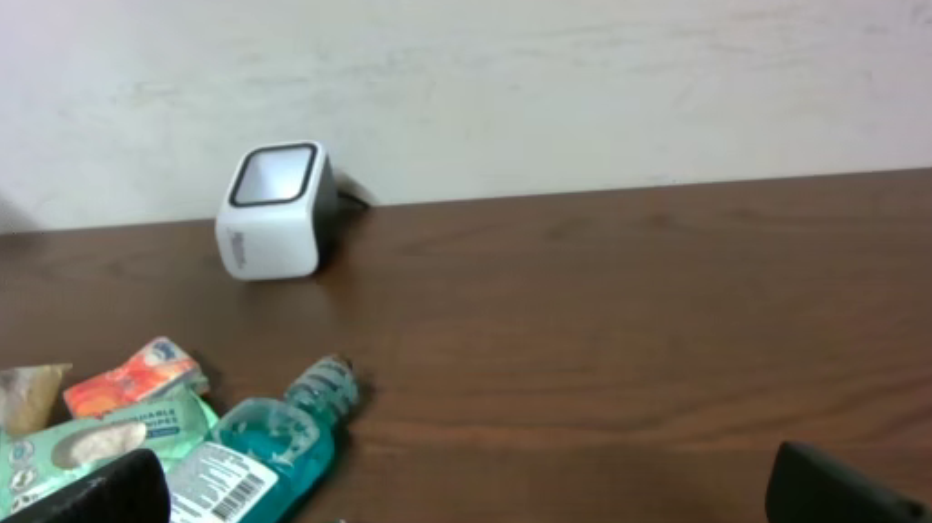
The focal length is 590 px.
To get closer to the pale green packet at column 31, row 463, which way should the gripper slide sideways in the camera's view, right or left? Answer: left
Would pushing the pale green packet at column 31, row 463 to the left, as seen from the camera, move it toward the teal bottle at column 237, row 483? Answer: no
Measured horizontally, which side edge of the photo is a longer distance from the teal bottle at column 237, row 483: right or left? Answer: right
